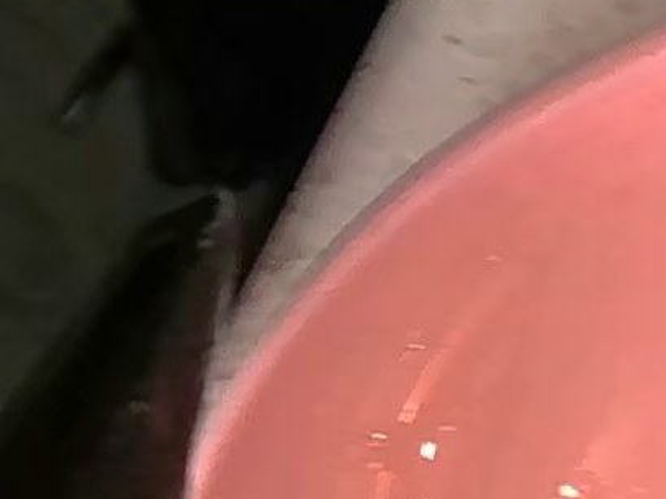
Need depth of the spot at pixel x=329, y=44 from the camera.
Approx. 14.0 centimetres.

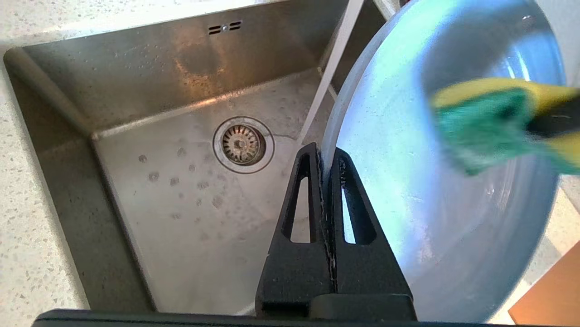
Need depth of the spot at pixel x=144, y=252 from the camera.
Approx. 46.9 centimetres.

